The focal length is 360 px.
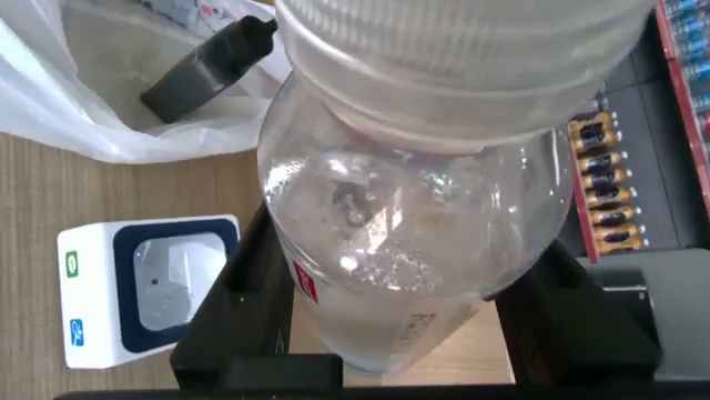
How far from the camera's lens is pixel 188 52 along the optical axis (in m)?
0.377

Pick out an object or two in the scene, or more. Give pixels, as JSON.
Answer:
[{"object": "clear plastic bottle", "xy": [411, 222]}, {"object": "scanner", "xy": [150, 286]}]

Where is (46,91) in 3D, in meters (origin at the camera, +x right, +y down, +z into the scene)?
(-0.194, -0.067, 0.226)

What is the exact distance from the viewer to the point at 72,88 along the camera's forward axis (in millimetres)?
232

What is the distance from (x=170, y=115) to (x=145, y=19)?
0.099 meters

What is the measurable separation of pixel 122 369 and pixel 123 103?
8.84 inches

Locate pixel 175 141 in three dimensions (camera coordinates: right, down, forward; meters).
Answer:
(-0.142, -0.045, 0.288)

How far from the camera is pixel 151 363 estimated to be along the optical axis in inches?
10.08

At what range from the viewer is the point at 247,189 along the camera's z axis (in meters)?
0.348

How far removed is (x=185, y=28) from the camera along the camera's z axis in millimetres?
378

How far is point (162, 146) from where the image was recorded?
27.8 cm

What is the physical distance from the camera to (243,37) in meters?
0.281

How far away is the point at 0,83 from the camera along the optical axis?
0.704 feet

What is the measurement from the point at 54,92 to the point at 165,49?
156 millimetres
